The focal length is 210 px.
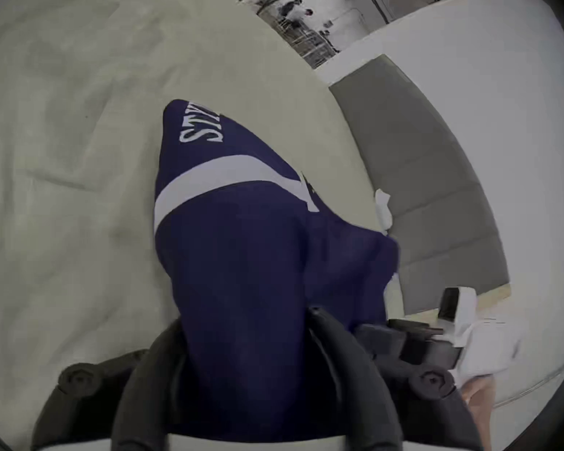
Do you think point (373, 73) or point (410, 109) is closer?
point (410, 109)

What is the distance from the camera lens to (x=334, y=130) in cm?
51.8

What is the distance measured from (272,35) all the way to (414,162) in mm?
670

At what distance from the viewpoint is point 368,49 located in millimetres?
934

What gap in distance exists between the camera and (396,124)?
2.173ft

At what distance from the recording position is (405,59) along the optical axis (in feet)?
2.50

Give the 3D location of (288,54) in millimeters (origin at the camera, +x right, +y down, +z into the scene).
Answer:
(38, -576, 540)

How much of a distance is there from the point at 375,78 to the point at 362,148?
0.39 m

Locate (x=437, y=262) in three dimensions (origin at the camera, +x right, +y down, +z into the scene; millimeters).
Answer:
(475, 115, 511)

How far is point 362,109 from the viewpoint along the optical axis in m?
0.78

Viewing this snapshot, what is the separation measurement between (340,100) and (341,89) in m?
0.08

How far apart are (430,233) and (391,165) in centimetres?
27.4

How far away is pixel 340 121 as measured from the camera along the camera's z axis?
0.69 m

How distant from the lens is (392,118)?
0.68 m

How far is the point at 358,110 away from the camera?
785mm

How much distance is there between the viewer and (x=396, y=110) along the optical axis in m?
0.67

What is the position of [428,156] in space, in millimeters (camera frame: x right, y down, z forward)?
(511, -224, 574)

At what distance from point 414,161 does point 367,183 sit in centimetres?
20.1

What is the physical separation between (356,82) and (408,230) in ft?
2.43
